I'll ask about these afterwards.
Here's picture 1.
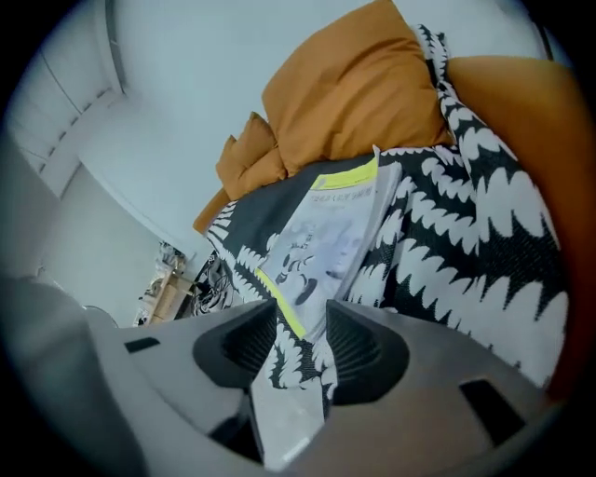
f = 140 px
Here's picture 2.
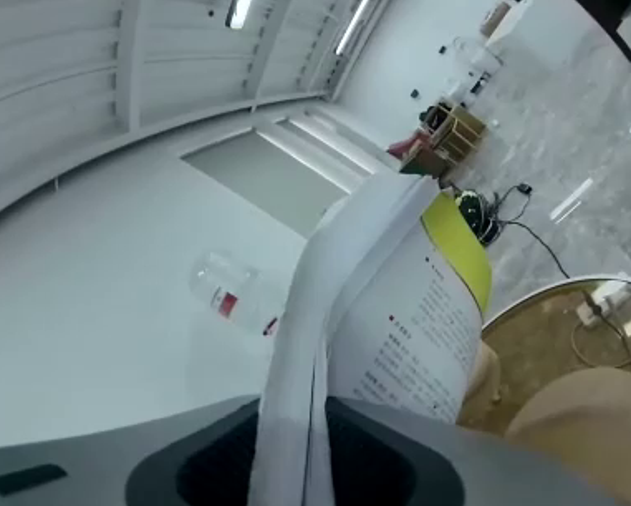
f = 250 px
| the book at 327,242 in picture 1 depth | 20.2cm |
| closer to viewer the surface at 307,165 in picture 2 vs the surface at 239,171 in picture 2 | The surface at 239,171 in picture 2 |
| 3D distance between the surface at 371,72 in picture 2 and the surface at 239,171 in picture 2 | 476.0cm |
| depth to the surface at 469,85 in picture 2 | 464.1cm |
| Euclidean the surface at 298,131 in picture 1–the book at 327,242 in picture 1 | 36.0cm |
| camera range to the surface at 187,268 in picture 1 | 166.3cm |
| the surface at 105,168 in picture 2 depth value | 166.6cm |
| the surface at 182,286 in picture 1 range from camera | 130.5cm |
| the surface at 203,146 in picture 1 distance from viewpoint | 116.5cm |
